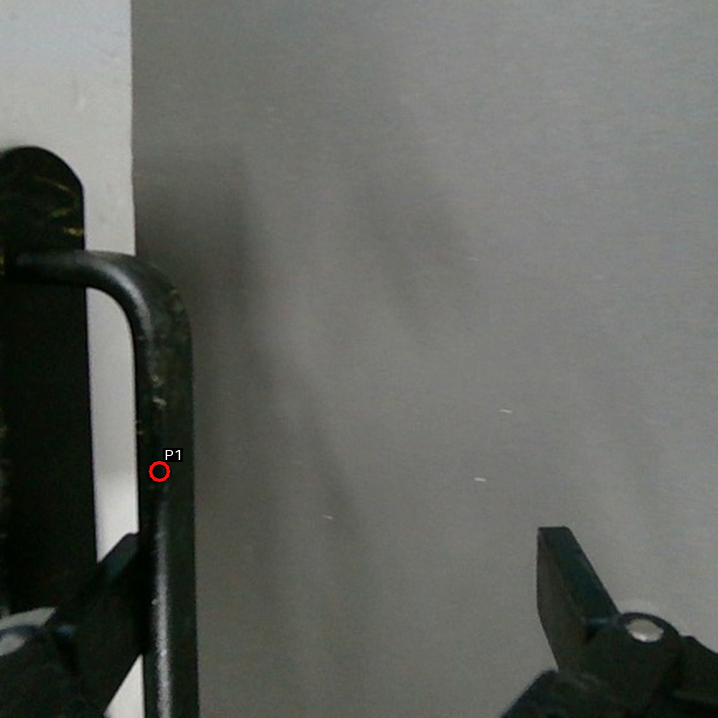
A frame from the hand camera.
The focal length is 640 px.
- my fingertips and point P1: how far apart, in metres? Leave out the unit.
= 0.065
